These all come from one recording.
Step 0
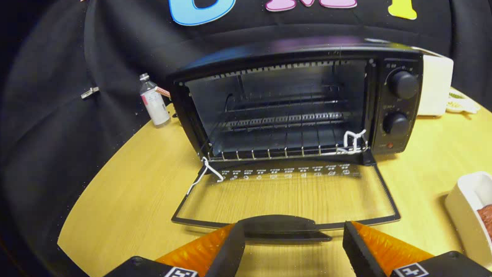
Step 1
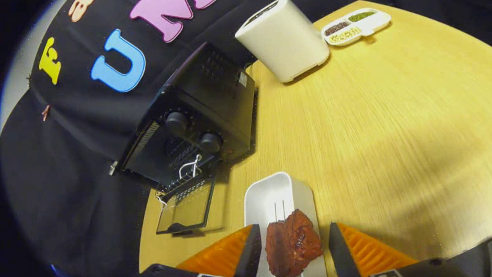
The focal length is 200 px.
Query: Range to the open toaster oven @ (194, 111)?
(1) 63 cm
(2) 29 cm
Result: 2
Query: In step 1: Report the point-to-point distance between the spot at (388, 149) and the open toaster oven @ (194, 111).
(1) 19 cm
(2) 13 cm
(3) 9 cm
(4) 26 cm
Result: 4
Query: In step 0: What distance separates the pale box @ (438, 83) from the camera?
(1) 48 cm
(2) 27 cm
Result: 2
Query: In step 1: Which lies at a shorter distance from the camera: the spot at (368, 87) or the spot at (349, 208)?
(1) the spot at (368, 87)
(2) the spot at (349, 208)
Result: 2
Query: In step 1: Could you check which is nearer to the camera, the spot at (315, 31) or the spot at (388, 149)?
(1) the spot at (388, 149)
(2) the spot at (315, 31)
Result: 1
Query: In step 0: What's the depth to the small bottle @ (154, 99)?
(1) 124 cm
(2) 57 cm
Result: 2
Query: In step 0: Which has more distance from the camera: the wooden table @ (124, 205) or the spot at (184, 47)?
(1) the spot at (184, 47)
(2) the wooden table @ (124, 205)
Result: 1
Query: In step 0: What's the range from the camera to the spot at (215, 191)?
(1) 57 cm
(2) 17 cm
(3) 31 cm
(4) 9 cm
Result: 3
